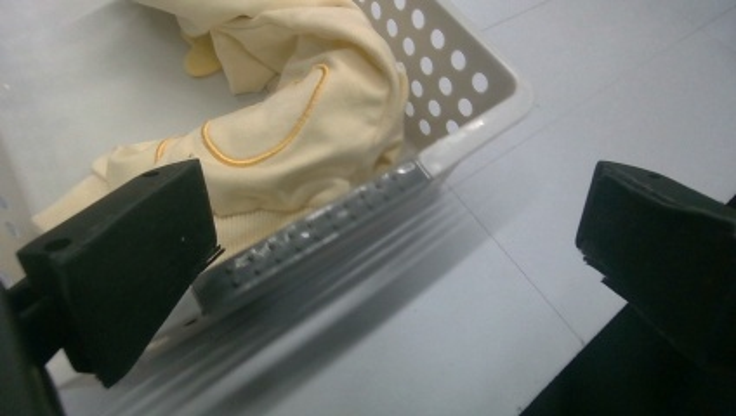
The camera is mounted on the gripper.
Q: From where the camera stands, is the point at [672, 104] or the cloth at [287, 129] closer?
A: The cloth at [287, 129].
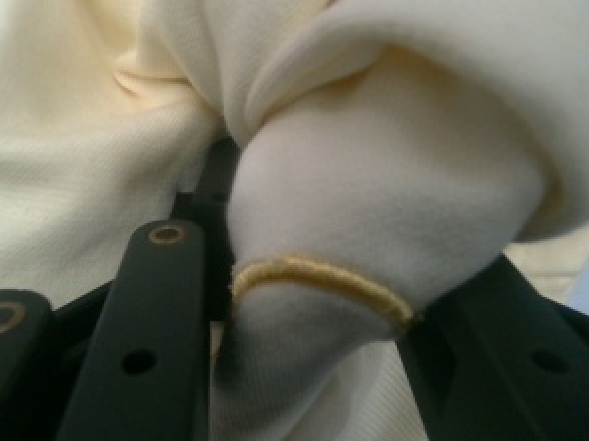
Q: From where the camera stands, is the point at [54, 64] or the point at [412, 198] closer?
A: The point at [412, 198].
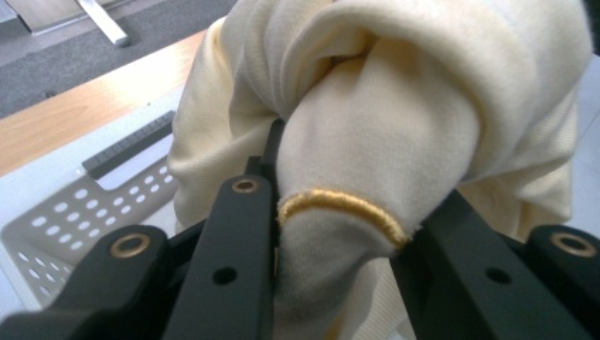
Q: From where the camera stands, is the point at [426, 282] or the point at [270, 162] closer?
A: The point at [426, 282].
